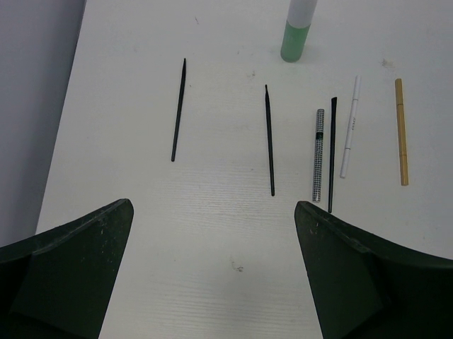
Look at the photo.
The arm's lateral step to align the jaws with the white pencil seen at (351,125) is eighteen centimetres right.
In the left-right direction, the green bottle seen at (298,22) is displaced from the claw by nine centimetres right.
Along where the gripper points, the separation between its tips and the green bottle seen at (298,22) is twenty-seven centimetres.
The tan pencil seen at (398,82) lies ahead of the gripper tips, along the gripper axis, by twenty-six centimetres.
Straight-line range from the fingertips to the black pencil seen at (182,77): thirty-one centimetres.
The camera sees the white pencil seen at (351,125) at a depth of thirty-seven centimetres.
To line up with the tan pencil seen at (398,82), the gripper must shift right.
